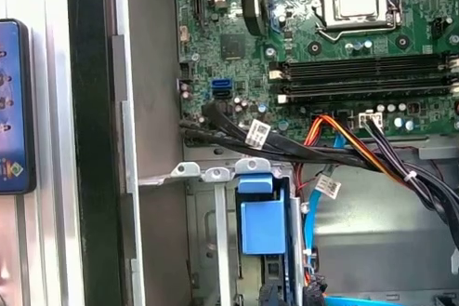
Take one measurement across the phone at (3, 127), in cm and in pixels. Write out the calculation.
True span ≈ 16.5 cm
Edge pixels: (3, 19), (3, 193)
Apparent span = 193 − 19 = 174 px
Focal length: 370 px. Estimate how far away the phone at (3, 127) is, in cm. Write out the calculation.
Distance = focal length × true span ÷ apparent span = 370 × 16.5 ÷ 174 = 35.1 cm
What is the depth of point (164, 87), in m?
0.286
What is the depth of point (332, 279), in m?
0.338
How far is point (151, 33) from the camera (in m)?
0.264
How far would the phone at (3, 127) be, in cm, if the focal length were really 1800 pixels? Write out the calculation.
Distance = focal length × true span ÷ apparent span = 1800 × 16.5 ÷ 174 = 170.7 cm
